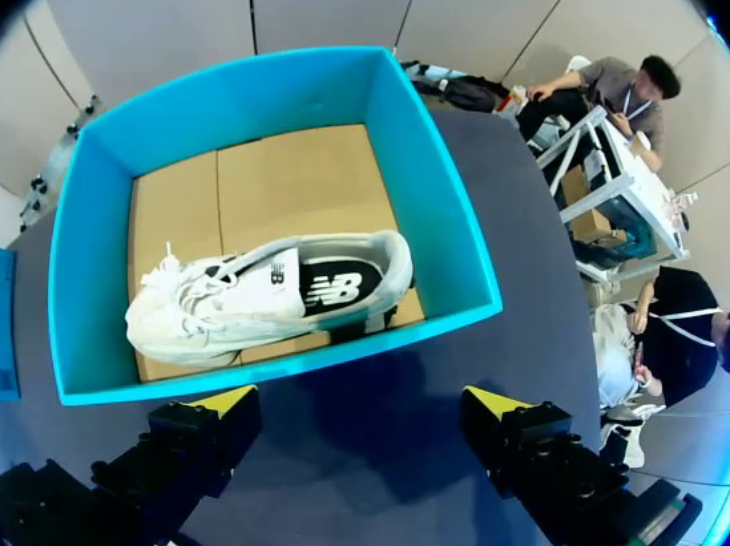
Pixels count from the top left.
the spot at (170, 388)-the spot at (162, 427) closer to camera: The spot at (162, 427)
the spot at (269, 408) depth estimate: 0.266 meters
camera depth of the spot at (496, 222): 0.373 meters
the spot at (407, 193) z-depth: 0.290 meters
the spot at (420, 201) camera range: 0.264 meters
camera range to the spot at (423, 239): 0.278 meters
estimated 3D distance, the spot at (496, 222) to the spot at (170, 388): 0.421 meters
